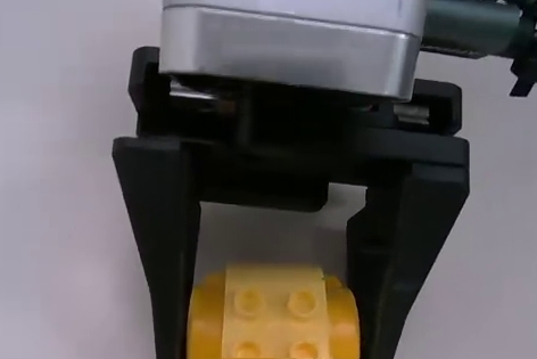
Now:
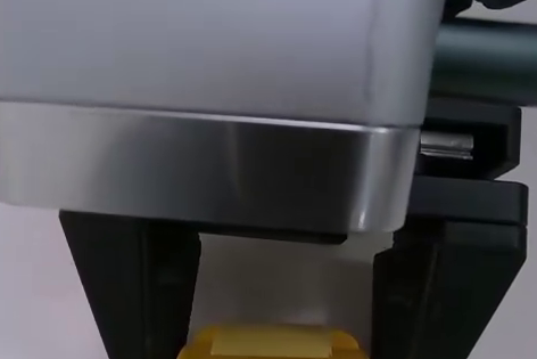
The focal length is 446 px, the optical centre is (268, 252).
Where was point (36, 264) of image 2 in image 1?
[37, 243]
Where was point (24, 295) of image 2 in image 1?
[27, 270]
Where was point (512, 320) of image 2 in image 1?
[450, 283]
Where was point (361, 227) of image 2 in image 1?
moved
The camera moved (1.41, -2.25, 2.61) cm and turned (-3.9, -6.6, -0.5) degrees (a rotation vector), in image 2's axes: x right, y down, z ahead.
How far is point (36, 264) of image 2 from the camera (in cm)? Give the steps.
In image 1: (37, 243)
Lens distortion: small
Corrected for the turn = (37, 243) rotated by (3.9, 6.6, 0.5) degrees = (98, 212)
Disparity in x = 98 − 36 = 62 px
Pixels from centre = 98 − 268 = -170 px
Depth = (focal length × move right − pixels from centre × move ahead) / disparity = (446 × 1.41 − (-170) × 2.61) / 62 = (628.86 − (-443.7)) / 62 = 1072.56 / 62 = 17.3 cm
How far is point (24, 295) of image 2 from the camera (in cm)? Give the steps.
In image 1: (27, 270)
Lens distortion: small
Corrected for the turn = (27, 270) rotated by (3.9, 6.6, 0.5) degrees = (90, 238)
Disparity in x = 90 − 24 = 66 px
Pixels from centre = 90 − 268 = -178 px
Depth = (focal length × move right − pixels from centre × move ahead) / disparity = (446 × 1.41 − (-178) × 2.61) / 66 = (628.86 − (-464.58)) / 66 = 1093.44 / 66 = 16.6 cm
